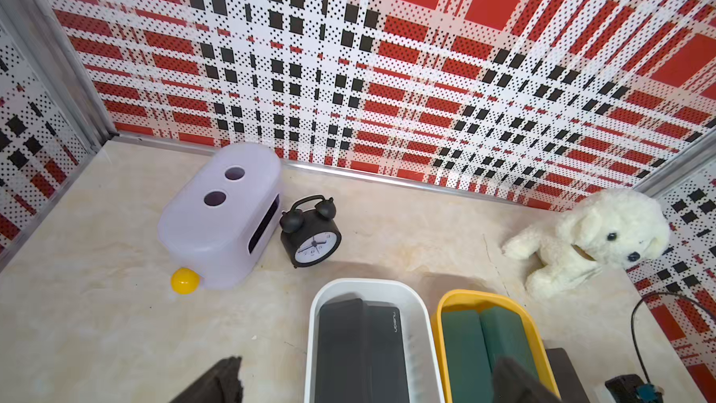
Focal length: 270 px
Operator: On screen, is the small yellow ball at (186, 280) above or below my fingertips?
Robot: above
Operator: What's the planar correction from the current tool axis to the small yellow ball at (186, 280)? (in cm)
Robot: 21.5 to the left and 11.9 down
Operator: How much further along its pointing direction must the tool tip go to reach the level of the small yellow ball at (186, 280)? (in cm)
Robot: 19.7
